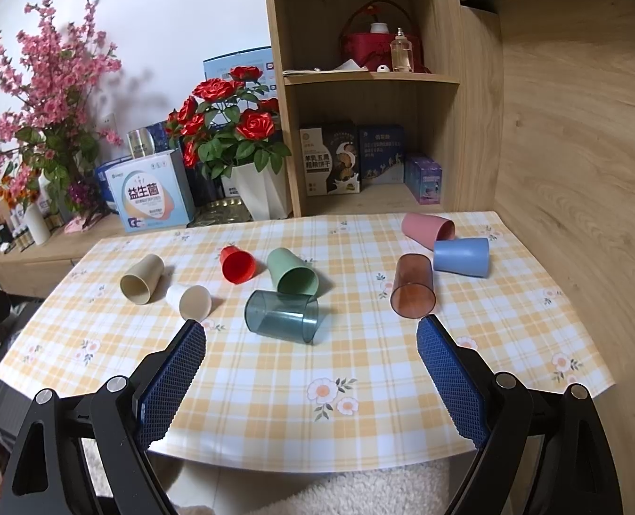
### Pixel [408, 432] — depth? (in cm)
28 cm

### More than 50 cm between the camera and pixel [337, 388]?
No

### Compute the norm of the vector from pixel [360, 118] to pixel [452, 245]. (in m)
0.62 m

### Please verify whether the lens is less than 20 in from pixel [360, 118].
No

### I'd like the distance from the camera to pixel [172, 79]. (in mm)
823 mm

